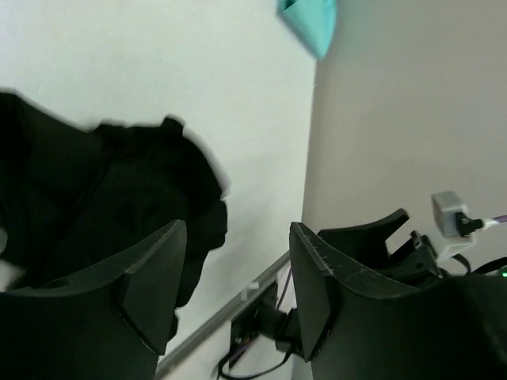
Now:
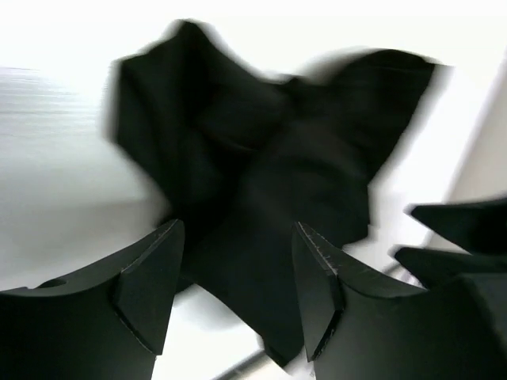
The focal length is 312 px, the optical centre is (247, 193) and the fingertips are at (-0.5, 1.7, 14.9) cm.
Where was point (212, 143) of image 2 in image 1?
[41, 185]
